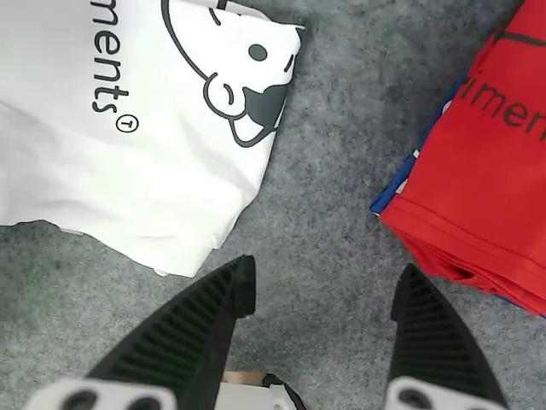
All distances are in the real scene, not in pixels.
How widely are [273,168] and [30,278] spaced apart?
0.583 ft

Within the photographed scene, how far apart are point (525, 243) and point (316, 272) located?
0.403 ft

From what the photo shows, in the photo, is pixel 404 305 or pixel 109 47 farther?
pixel 109 47

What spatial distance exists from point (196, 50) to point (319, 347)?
20.9 centimetres

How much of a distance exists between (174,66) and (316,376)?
0.747 feet

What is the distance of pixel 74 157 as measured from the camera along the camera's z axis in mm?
229

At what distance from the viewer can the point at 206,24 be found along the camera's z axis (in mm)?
217

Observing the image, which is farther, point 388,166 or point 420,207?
point 388,166

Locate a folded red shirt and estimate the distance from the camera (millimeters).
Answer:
(478, 163), 206 millimeters

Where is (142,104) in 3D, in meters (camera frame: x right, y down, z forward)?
(-0.081, -0.059, 0.225)

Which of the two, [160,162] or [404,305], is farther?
[160,162]

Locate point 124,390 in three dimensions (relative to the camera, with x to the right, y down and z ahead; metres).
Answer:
(-0.029, 0.035, 0.072)

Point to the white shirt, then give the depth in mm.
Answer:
(129, 128), 226 mm

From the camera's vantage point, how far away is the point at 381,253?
0.842 feet

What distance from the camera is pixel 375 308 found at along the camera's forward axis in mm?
266

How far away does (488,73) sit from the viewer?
20.0 cm

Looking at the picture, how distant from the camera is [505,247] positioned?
0.213 metres

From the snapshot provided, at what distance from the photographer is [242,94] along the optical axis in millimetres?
223

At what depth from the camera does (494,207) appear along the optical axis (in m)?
0.209
